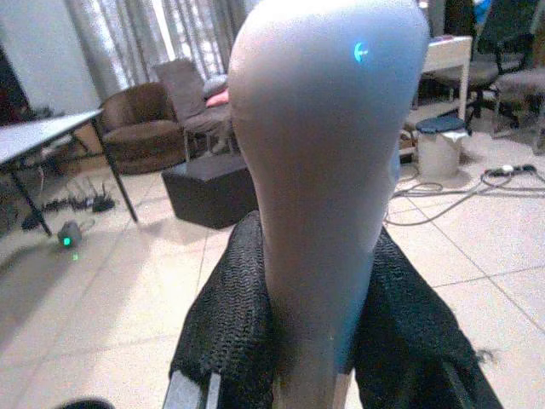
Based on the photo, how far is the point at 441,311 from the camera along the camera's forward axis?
63mm

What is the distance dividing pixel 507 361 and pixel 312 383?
1079 millimetres

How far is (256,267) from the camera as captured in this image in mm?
64

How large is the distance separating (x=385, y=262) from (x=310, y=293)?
18 millimetres

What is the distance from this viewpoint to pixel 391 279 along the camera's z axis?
6.5 cm

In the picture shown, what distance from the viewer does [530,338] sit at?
3.093ft

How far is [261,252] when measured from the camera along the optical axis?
0.218 feet

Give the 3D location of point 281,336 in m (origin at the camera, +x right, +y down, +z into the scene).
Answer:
(0.001, 0.025, 0.066)

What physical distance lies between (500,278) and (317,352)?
51.38 inches

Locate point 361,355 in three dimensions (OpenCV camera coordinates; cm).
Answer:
(1.7, 3.0, 6.9)

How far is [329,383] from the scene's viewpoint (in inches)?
2.86

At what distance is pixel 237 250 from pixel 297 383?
0.102ft

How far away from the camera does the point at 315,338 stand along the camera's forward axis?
0.063 meters

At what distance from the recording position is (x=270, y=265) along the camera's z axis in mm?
60

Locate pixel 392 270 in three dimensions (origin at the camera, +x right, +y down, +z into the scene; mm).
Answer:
(22, 12, 66)

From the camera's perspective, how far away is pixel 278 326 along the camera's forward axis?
2.56 inches
